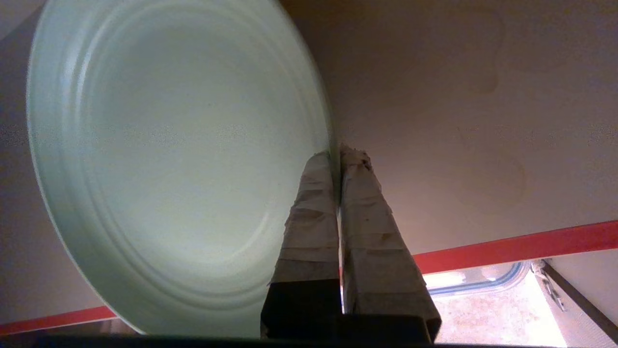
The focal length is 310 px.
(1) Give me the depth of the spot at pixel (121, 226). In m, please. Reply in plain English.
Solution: The z-distance from the camera to the spot at pixel (121, 226) is 0.207 metres.
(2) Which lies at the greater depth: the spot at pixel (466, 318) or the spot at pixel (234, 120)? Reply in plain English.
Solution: Looking at the spot at pixel (466, 318) and the spot at pixel (234, 120), the one further back is the spot at pixel (466, 318).
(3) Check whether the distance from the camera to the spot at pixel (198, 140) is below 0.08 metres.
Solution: No
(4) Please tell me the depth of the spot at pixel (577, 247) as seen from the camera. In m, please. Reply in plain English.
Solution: The camera sees the spot at pixel (577, 247) at a depth of 0.120 metres.
